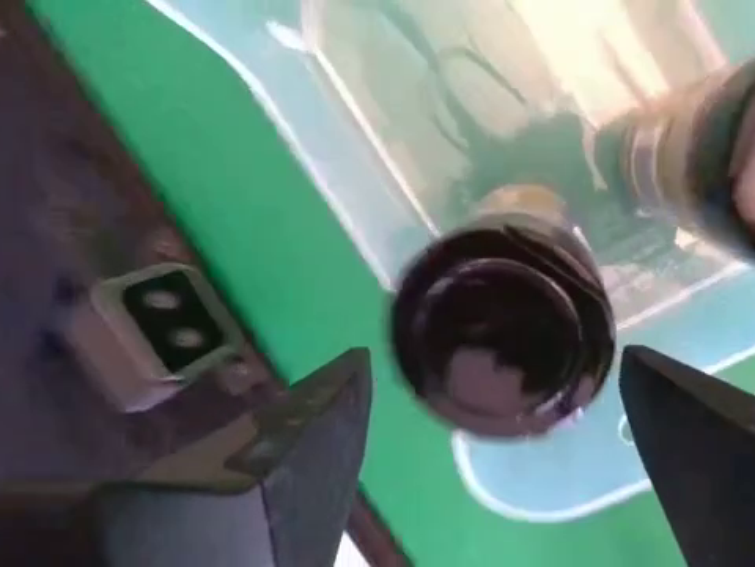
What is the vertical displacement of the black-lidded jar at (x=500, y=315) from the gripper axis in the gripper's own frame? I need it in millimeters. Return JSON. Count up as positive.
=> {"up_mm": 15}
